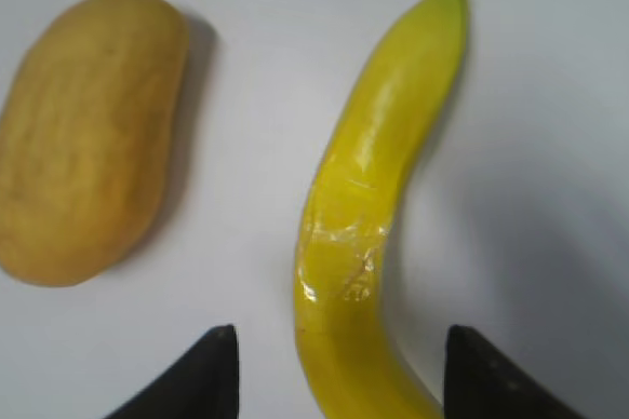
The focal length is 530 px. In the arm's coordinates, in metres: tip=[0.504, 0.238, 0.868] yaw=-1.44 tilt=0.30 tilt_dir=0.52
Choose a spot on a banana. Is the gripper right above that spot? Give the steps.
Banana: at (376, 407)
Where the gripper would land: (359, 301)
Offset right in the picture ≈ 0.007 m
Offset up in the picture ≈ -0.037 m
Picture right, in the arm's axes = (cos(yaw), sin(yaw)) = (cos(-1.44), sin(-1.44)) = (0.130, -0.991)
Picture up, in the arm's axes = (-sin(yaw), cos(yaw)) = (0.991, 0.130)
Move = offset right × picture right + offset up × picture up = 0.007 × (0.130, -0.991) + (-0.037) × (0.991, 0.130) = (-0.036, -0.012) m
Goal = tip + move = (0.504, 0.238) + (-0.036, -0.012) = (0.468, 0.226) m
Distance to move = √((-0.036)² + (-0.012)²) = 0.038 m
Lined up (within 0.02 m)? 0.038 ≥ 0.02, so no
